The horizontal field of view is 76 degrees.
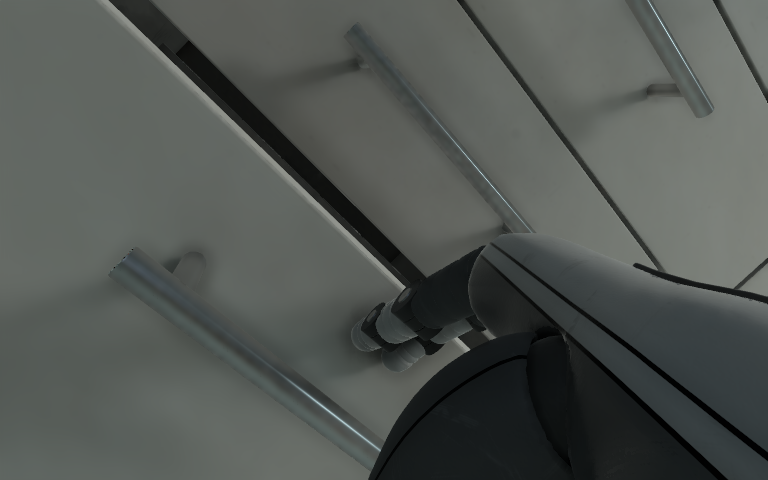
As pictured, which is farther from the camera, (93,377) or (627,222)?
(627,222)

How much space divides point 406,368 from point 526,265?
116mm

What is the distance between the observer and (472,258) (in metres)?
0.14

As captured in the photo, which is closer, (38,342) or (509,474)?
(509,474)

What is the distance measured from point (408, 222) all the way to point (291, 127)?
105mm

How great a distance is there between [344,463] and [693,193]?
0.34 m

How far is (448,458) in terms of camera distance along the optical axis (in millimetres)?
81

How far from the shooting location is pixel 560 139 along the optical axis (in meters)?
0.36

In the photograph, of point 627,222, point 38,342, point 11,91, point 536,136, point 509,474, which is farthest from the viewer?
point 627,222

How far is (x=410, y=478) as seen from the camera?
0.09 metres

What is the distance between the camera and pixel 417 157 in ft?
1.12

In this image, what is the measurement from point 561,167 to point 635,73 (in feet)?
0.28

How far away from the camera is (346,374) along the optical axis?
0.727 ft

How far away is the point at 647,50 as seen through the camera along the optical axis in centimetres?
35.3

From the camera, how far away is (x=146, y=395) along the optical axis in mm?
206

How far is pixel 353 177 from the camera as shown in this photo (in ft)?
1.11

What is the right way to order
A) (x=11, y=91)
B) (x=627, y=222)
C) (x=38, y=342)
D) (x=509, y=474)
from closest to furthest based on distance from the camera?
(x=509, y=474) → (x=11, y=91) → (x=38, y=342) → (x=627, y=222)

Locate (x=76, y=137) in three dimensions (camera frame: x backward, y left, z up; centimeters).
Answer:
(-17.4, 11.0, 3.7)

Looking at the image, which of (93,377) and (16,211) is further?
(93,377)

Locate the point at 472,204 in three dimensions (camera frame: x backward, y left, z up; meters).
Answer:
(-0.361, -0.065, 0.026)

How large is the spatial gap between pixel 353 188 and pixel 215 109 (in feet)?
0.54

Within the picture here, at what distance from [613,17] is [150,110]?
1.032ft

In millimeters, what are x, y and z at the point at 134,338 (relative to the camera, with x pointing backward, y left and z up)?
(-198, 101, -40)
